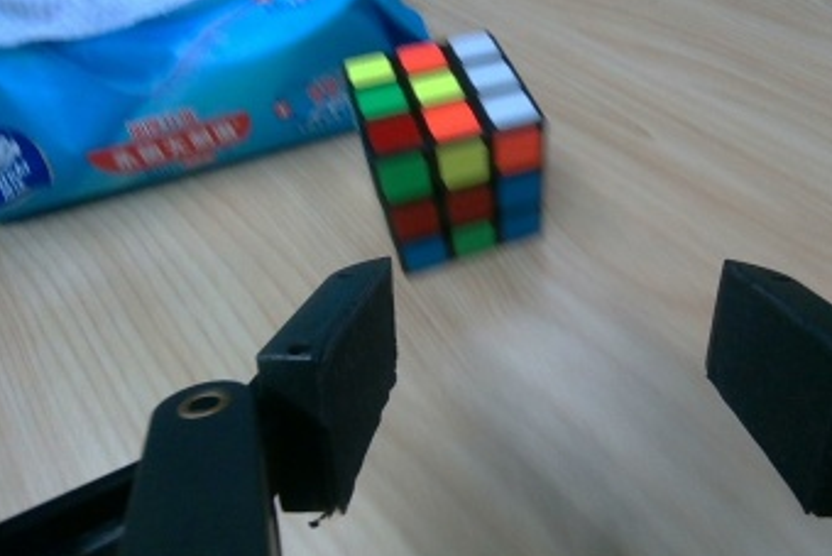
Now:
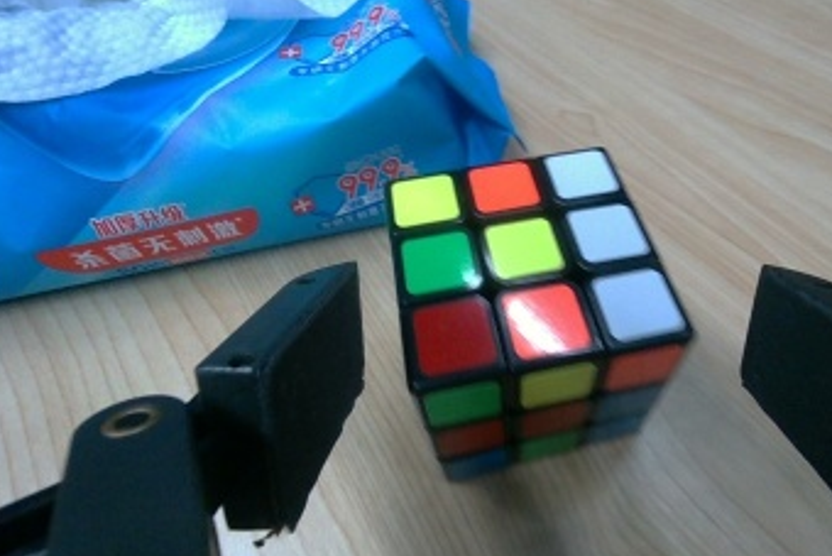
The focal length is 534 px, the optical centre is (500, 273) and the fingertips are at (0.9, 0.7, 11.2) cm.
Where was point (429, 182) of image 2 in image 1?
[370, 56]
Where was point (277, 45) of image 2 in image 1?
out of view
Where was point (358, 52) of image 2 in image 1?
out of view
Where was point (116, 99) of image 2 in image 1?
[140, 34]
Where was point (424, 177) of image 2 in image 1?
[366, 53]
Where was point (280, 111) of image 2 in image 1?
[261, 35]
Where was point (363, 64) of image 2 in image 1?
out of view
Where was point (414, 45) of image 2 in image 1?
out of view
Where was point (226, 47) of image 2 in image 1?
out of view
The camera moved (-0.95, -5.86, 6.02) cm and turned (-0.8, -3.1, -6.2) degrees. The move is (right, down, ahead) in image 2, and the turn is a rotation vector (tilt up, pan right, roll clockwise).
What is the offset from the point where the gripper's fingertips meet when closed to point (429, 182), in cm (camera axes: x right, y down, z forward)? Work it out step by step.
In image 1: (370, 56)
Lens distortion: small
Without the rotation = (370, 56) rotated by (0.8, 3.1, 6.2) degrees = (424, 38)
Parallax in y = 38 - 182 = -144 px
Pixels from centre = 38 - 273 = -235 px
Depth = (focal length * move down - pixels from centre * move ahead) / parallax = (534 * (-5.86) - (-235) * 6.02) / (-144) = (-3129.24 - (-1414.7)) / (-144) = -1714.54 / (-144) = 11.9 cm
Right of the camera = (x - centre x) * depth / focal length = (429 - 500) * 11.9 / 534 = -1.6 cm
Down from the camera = (y - centre y) * depth / focal length = (182 - 273) * 11.9 / 534 = -2.0 cm
Offset = (right, down, depth) - fingertips = (-1.6, -2.0, 11.9) - (0.9, 0.7, 11.2) = (-2.5, -2.7, 0.7) cm
Between the fingers? no
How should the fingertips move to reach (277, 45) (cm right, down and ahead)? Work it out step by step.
In image 1: out of view, so can't triangulate
Depth by eye ≈ 15.3 cm
Right of the camera = (x - centre x) * depth / focal length = (277 - 500) * 15.3 / 534 = -6.4 cm
Down from the camera = (y - centre y) * depth / focal length = (45 - 273) * 15.3 / 534 = -6.5 cm
Offset = (right, down, depth) - fingertips = (-6.4, -6.5, 15.3) - (0.9, 0.7, 11.2) = (-7.3, -7.2, 4.1) cm
Between the fingers? no
